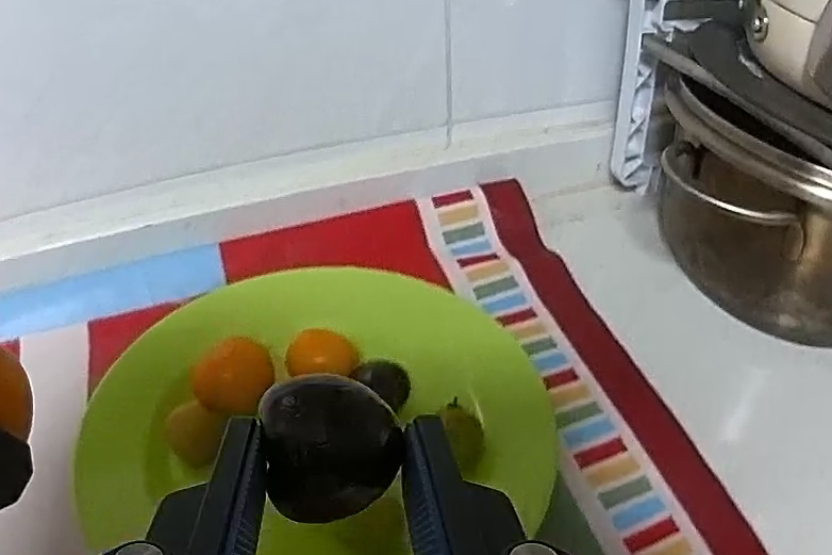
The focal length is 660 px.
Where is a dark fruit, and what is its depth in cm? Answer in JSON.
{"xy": [332, 437], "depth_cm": 11.4}
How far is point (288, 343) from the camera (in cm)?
33.9
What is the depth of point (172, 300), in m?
0.379
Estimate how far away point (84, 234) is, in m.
0.379
